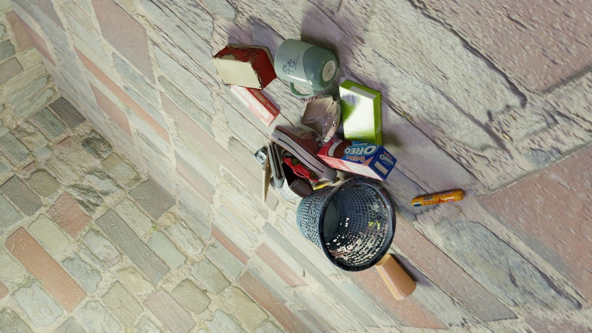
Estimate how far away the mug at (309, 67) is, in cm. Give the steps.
Opposite edges: (274, 67), (337, 67)
True size ≈ 12.9 cm
Size in pixels = 337 - 274 = 63 px
Focal length ≈ 420 px
Distance = focal length * true size / size in pixels = 420 * 12.9 / 63 = 86.0 cm
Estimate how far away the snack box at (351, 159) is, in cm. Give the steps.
Opposite edges: (321, 147), (394, 166)
True size ≈ 16.8 cm
Size in pixels = sqrt((394 - 321)^2 + (166 - 147)^2) = 75 px
Distance = focal length * true size / size in pixels = 420 * 16.8 / 75 = 94.1 cm
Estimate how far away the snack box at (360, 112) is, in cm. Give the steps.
Opposite edges: (358, 83), (360, 141)
True size ≈ 12.2 cm
Size in pixels = sqrt((360 - 358)^2 + (141 - 83)^2) = 58 px
Distance = focal length * true size / size in pixels = 420 * 12.2 / 58 = 88.3 cm
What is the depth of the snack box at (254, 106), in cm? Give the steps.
Opposite edges: (230, 85), (270, 124)
True size ≈ 15.4 cm
Size in pixels = sqrt((270 - 230)^2 + (124 - 85)^2) = 56 px
Distance = focal length * true size / size in pixels = 420 * 15.4 / 56 = 115.5 cm
